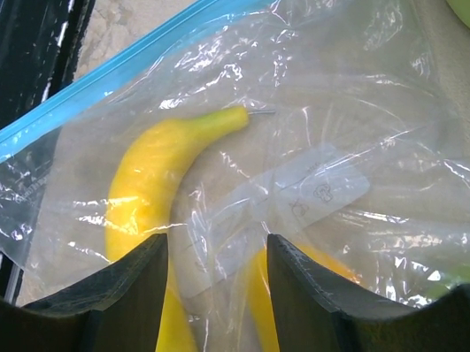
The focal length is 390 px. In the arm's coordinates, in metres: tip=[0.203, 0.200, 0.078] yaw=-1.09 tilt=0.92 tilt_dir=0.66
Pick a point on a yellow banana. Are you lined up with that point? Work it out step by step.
Yellow banana: pixel (163, 152)
Where the gripper would land if it went straight down: (245, 229)
Gap right in the picture ≈ -0.041 m
Gap up in the picture ≈ 0.042 m
Picture right, in the arm's axes = (cos(yaw), sin(yaw)) = (cos(-1.09), sin(-1.09)) = (0.462, -0.887)
Picture up, in the arm's axes = (-sin(yaw), cos(yaw)) = (0.887, 0.462)
Move = gap right × picture right + gap up × picture up = -0.041 × (0.462, -0.887) + 0.042 × (0.887, 0.462) = (0.018, 0.056) m
Goal = tip + move = (0.203, 0.200) + (0.018, 0.056) = (0.221, 0.256) m
Distance to move = √(0.018² + 0.056²) = 0.059 m
Lined up (within 0.02 m)? 0.059 ≥ 0.02, so no
